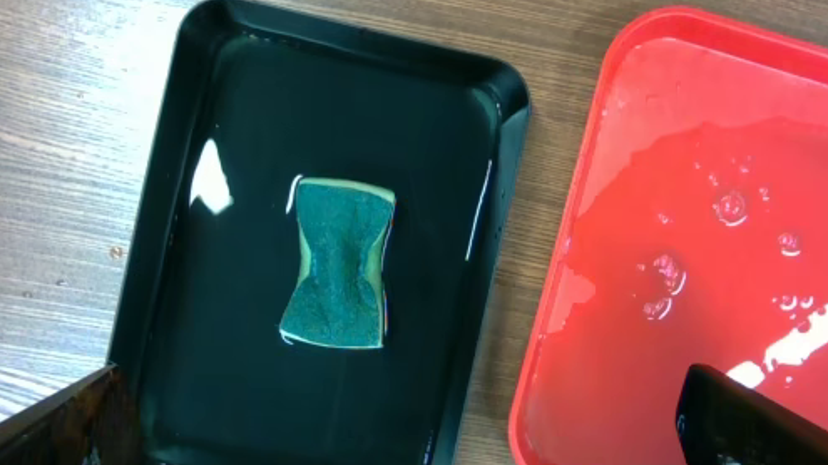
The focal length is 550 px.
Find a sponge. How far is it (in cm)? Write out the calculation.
Position in the image: (338, 265)
Opposite edges: (330, 346), (347, 180)
Size in pixels = sqrt((347 - 330)**2 + (346 - 180)**2) = 167 px
Actual size ~ 9.0 cm
Depth = focal length * actual size / size in pixels = 550 * 9.0 / 167 = 29.6 cm
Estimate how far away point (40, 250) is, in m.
0.312
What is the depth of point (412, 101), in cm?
32.1
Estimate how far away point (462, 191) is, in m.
0.322
